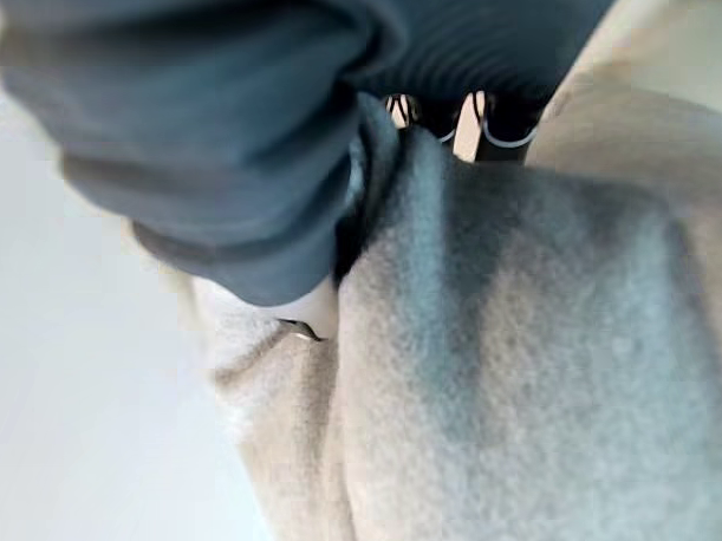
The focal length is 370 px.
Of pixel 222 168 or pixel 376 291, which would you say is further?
pixel 376 291

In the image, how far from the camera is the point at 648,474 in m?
0.059

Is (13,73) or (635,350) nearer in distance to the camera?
(13,73)

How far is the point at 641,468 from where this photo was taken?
59 mm

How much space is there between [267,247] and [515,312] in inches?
2.15

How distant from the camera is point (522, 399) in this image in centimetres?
7.2

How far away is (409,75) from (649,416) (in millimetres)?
71

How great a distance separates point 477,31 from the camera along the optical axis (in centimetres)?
5.7

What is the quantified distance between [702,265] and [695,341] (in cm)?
1.9

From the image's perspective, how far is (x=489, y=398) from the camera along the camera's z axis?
0.239 feet

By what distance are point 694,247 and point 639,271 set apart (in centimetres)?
1.6

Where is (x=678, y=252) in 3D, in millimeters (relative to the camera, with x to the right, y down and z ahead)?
(72, -4, 86)

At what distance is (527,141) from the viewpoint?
105 millimetres

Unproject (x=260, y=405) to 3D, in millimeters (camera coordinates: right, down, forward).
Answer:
(-28, 38, 102)

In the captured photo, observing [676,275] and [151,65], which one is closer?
[151,65]

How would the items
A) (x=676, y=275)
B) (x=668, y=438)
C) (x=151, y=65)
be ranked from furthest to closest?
1. (x=676, y=275)
2. (x=668, y=438)
3. (x=151, y=65)

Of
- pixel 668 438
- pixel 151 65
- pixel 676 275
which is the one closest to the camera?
pixel 151 65

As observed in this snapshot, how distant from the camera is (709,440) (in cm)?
6.5

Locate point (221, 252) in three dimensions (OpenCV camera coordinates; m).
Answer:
(-0.023, -0.003, 0.061)

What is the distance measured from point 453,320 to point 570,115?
0.561ft

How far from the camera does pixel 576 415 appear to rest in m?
0.067

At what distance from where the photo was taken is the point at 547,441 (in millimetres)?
66
